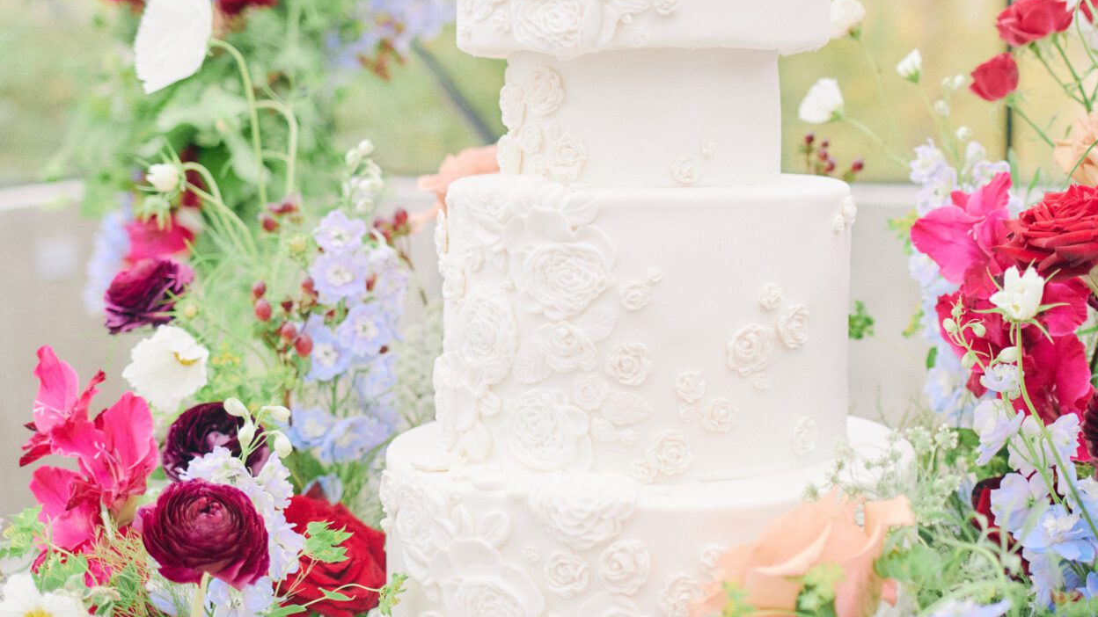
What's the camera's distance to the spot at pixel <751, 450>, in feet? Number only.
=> 4.1
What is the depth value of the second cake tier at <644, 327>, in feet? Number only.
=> 4.0
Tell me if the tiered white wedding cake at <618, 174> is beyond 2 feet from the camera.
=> yes
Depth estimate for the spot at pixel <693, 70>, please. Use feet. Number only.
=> 4.1
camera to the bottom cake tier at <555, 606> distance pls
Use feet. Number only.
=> 4.0
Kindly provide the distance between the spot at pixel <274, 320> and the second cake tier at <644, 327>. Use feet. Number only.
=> 0.9
